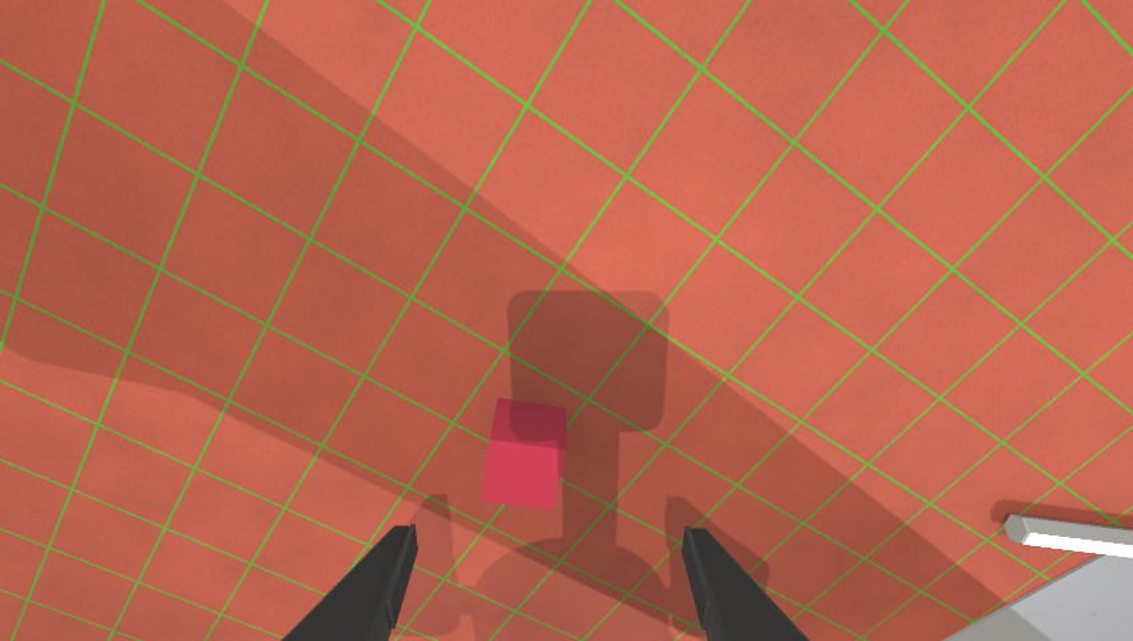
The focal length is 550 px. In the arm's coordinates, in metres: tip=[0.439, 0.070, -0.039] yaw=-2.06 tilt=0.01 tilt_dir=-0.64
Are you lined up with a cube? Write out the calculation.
Cube: at (525, 454)
Spot straight below the gripper: (551, 509)
Offset right in the picture: about -0.006 m
Offset up in the picture: about 0.016 m
Picture right, in the arm's axes = (cos(yaw), sin(yaw)) = (cos(-2.06), sin(-2.06)) = (-0.470, -0.883)
Picture up, in the arm's axes = (-sin(yaw), cos(yaw)) = (0.883, -0.470)
Move = offset right * picture right + offset up * picture up = -0.006 * (-0.470, -0.883) + 0.016 * (0.883, -0.470) = (0.017, -0.002) m
Goal = tip + move = (0.439, 0.070) + (0.017, -0.002) = (0.456, 0.068) m
Length of the move = sqrt(0.017^2 + (-0.002)^2) = 0.017 m
Lined up (within 0.02 m)? 0.017 < 0.02, so yes
